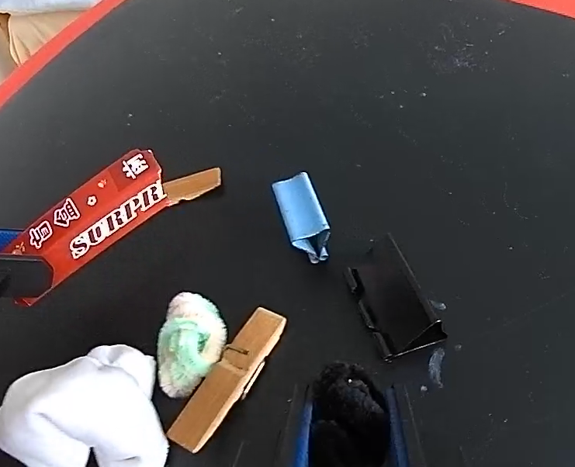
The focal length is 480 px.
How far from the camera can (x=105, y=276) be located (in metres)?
0.209

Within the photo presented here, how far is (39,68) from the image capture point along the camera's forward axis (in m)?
0.371

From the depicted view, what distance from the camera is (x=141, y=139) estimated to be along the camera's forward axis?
0.264m

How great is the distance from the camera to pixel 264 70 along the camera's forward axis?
11.05 inches

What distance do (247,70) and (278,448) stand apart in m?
0.244

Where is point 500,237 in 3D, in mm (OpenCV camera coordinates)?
(85, 1, 179)

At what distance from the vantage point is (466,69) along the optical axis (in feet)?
0.817

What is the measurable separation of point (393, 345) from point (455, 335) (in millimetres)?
24

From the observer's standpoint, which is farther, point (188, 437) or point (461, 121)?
point (461, 121)

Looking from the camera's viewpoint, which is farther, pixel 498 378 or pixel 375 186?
pixel 375 186

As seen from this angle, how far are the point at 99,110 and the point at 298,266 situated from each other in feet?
0.636

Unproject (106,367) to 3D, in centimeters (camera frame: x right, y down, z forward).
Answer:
(-5.9, 4.1, 14.3)

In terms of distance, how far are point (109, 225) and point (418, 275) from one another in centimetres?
12.3

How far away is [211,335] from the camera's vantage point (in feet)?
0.536

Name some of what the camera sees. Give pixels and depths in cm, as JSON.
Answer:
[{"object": "wooden peg", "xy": [230, 389], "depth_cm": 15.3}, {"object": "black fuzzy ball", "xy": [346, 435], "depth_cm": 10.3}]

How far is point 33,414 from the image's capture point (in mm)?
124

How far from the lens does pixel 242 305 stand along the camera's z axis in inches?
7.28

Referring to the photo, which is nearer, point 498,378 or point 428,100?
point 498,378
